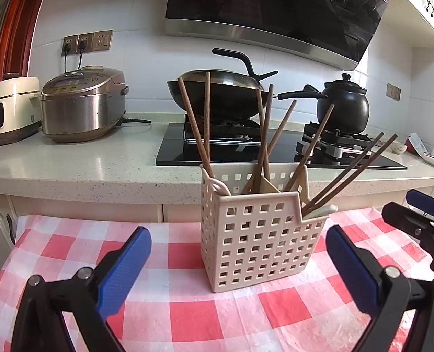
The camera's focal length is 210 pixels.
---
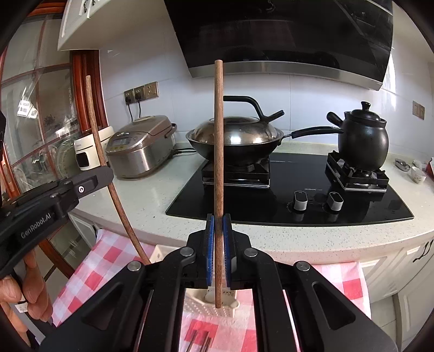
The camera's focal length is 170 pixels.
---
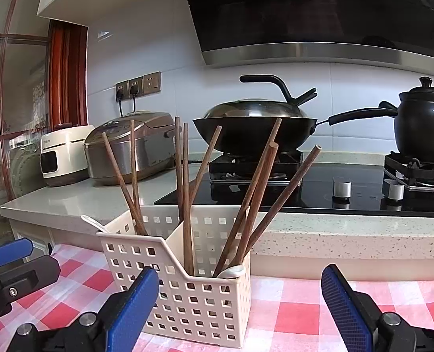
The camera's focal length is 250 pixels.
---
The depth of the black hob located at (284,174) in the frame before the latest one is 551 millimetres.
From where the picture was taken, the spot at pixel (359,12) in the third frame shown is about 527 millimetres away.
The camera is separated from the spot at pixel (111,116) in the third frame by 1116 millimetres.
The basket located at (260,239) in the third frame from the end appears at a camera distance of 219 millimetres.
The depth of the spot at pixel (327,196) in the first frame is 236 millimetres.
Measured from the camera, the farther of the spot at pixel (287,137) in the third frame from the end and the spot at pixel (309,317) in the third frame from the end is the spot at pixel (287,137) in the third frame from the end.
